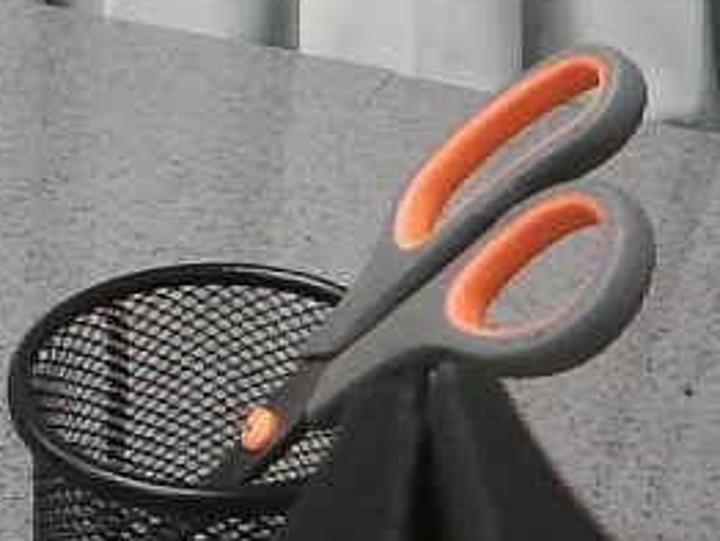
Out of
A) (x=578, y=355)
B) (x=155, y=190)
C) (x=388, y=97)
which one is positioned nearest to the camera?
(x=578, y=355)

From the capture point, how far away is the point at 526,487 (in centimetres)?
9.2

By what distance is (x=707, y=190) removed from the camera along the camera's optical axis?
0.628 m

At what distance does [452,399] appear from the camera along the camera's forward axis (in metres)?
0.107

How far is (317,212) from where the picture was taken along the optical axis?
0.581 meters

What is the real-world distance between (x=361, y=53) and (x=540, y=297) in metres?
0.262

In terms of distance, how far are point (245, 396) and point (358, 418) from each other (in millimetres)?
248

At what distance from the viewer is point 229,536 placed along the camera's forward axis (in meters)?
0.269

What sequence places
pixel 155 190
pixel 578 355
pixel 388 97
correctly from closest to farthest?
pixel 578 355 < pixel 155 190 < pixel 388 97

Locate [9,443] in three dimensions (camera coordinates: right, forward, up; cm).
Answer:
(-10.7, 43.1, -5.2)

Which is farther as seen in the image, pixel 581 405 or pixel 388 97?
pixel 388 97

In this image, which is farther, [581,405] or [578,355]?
[581,405]

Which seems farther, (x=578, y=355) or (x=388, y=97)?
(x=388, y=97)

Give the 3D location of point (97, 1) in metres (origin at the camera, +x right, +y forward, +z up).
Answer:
(-0.155, 0.790, 0.159)

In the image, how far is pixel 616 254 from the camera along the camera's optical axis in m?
0.191

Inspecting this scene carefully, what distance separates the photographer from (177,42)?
0.748 m

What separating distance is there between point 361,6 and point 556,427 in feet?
1.130

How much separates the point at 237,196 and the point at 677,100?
28.6 cm

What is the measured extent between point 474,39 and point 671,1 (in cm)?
11.1

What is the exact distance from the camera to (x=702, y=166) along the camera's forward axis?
2.141ft

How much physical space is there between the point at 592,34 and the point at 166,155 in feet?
0.870

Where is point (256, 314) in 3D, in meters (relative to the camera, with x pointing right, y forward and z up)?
(-0.026, 0.344, -0.011)

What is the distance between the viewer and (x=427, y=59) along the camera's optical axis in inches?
28.79
